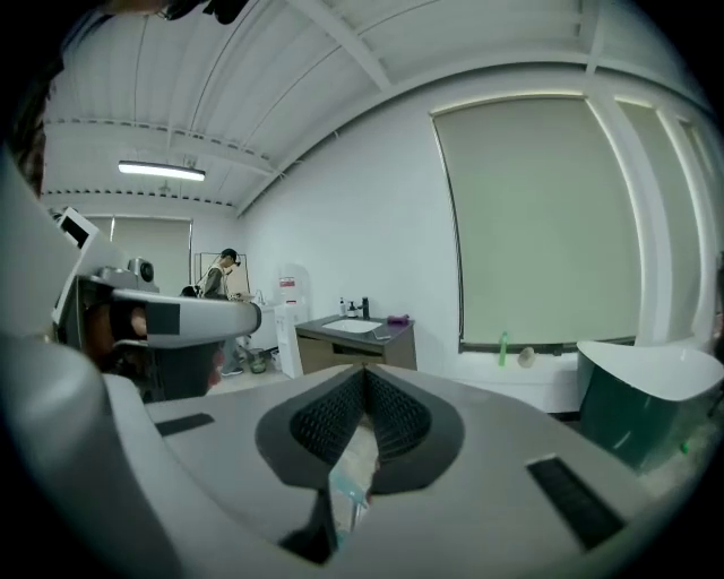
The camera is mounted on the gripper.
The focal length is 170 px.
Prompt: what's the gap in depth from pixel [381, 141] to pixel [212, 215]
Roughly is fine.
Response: 5 ft

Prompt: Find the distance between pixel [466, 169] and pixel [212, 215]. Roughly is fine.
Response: 15 ft

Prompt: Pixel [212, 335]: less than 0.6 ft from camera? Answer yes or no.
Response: yes

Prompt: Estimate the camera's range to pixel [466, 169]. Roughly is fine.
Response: 4 ft

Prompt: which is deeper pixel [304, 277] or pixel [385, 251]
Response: pixel [304, 277]

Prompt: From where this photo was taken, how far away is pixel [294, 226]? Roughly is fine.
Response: 7 ft

